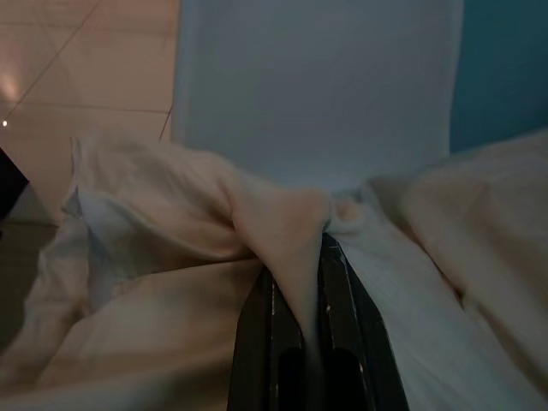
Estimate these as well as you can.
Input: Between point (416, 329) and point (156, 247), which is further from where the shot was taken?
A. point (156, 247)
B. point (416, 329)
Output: A
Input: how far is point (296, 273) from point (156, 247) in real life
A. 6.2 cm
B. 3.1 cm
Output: A
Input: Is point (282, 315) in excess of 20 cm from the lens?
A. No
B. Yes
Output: A
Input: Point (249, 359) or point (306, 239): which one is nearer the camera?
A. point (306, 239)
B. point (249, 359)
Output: B
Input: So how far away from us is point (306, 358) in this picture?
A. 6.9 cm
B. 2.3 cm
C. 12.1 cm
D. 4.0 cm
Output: A
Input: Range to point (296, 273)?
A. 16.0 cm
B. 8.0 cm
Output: B
